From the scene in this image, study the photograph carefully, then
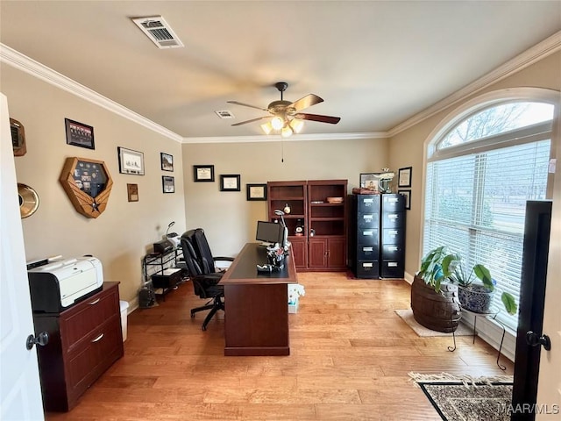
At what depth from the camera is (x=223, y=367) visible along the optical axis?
6.88 feet

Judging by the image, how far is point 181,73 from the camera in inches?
84.7

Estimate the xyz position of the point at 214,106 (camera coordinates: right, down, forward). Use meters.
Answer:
(-0.82, -1.28, 2.99)

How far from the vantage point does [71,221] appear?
7.61 feet

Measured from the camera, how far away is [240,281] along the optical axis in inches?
83.3

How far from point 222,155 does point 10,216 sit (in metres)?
3.96

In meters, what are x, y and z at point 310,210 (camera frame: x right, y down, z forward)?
(0.57, -0.01, 4.60)

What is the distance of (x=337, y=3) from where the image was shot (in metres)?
1.39

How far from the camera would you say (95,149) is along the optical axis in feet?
8.71

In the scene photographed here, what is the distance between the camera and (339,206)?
4.76 metres

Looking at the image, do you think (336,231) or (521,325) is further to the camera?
(336,231)

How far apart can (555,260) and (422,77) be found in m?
2.05

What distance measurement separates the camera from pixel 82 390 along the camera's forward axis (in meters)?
1.81

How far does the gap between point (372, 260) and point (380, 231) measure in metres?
0.52

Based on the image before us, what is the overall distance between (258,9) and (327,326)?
286 cm

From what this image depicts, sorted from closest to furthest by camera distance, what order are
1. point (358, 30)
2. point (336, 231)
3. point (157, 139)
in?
point (358, 30) → point (157, 139) → point (336, 231)

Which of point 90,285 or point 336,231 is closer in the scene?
point 90,285

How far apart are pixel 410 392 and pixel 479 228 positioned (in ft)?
5.86

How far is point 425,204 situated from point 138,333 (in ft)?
13.2

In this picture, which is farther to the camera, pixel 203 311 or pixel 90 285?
pixel 203 311

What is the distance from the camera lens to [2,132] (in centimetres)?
93

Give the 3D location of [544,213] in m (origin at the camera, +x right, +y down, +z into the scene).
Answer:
(1.37, 0.02, 1.26)

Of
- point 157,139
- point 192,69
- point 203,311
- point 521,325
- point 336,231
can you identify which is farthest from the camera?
point 336,231
